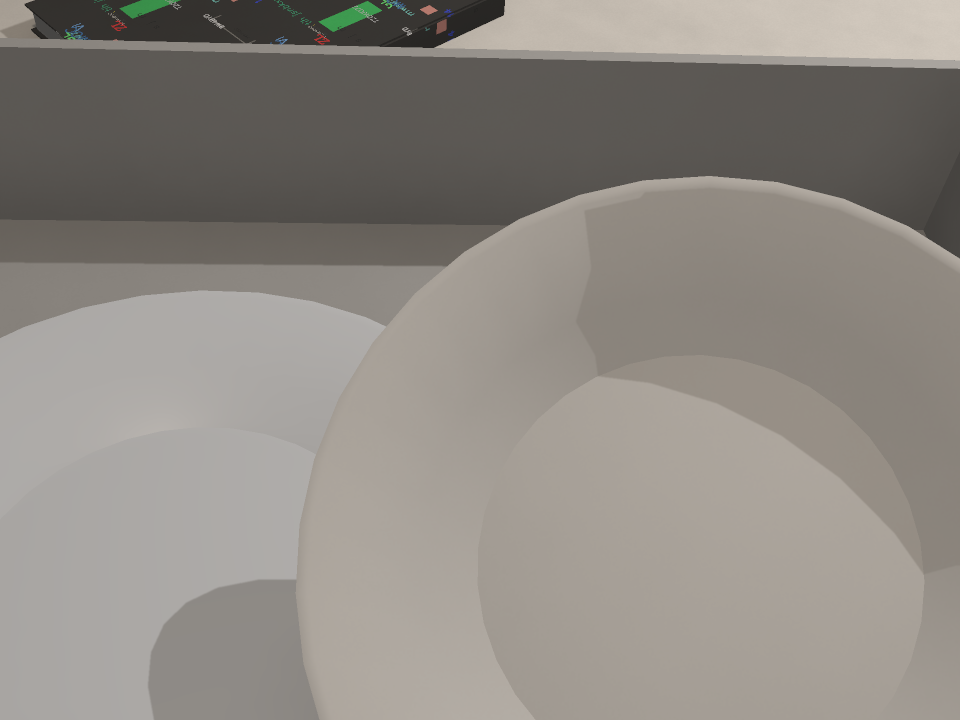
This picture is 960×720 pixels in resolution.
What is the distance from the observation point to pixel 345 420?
0.278 metres

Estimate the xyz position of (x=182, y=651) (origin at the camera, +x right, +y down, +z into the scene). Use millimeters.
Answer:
(-78, 76, 297)

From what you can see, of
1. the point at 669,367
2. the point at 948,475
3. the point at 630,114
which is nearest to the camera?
the point at 948,475

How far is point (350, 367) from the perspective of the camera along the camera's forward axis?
0.353 meters

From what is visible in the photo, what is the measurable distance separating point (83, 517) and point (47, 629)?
0.035m

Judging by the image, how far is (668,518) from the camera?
0.278 m

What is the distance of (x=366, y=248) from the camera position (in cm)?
41.0

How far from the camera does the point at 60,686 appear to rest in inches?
11.34

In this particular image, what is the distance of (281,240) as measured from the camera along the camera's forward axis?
1.346 feet

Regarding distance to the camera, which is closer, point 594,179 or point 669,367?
point 669,367

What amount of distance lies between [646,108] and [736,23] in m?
0.176

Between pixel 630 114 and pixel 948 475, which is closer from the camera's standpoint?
pixel 948 475

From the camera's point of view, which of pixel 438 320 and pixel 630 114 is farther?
pixel 630 114

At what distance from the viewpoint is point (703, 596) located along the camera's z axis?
271 mm

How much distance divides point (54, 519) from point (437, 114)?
0.586 feet

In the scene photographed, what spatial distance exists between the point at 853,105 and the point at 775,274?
5.52 inches

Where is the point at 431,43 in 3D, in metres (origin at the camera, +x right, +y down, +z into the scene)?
(-0.022, -0.141, 0.502)

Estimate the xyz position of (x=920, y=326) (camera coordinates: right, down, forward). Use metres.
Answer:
(0.105, -0.008, 0.269)

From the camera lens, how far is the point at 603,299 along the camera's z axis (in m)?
0.289

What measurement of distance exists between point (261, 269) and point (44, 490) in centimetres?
11.2

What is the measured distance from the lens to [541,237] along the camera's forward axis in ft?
0.936

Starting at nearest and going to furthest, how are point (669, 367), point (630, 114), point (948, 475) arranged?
1. point (948, 475)
2. point (669, 367)
3. point (630, 114)
